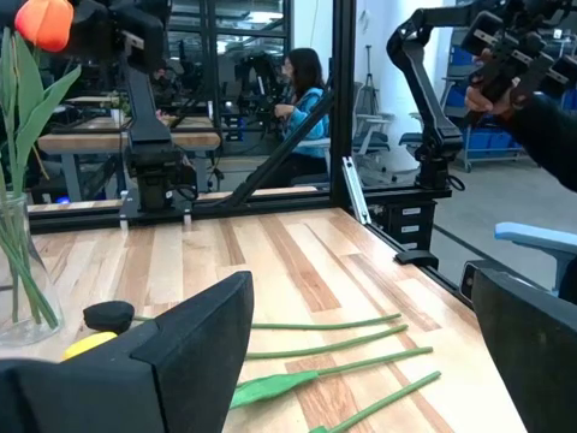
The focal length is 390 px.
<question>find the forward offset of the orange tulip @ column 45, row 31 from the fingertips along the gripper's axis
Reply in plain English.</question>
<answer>That'd be 26.4 centimeters.</answer>
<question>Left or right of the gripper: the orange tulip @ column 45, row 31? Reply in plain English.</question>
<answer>left</answer>
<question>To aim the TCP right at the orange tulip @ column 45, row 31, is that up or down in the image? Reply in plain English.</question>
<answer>Should be up.</answer>
